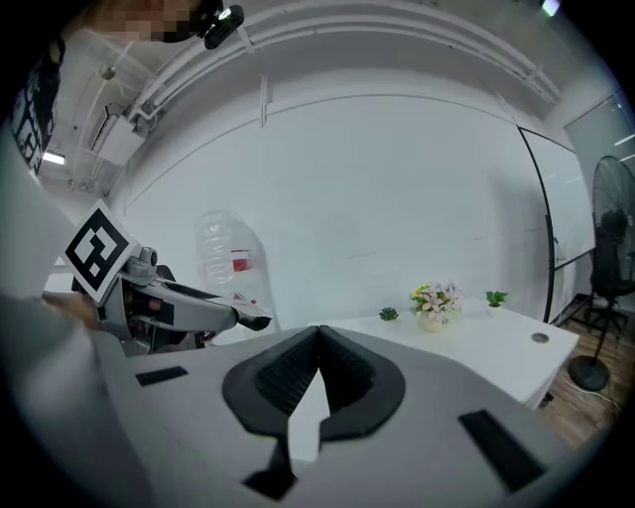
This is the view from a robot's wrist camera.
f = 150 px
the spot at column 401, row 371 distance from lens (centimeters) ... 5
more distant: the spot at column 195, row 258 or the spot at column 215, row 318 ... spot at column 195, row 258
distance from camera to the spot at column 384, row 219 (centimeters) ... 73
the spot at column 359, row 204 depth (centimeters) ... 75
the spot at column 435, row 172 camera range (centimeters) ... 68
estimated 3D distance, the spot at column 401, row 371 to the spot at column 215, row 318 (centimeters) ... 15
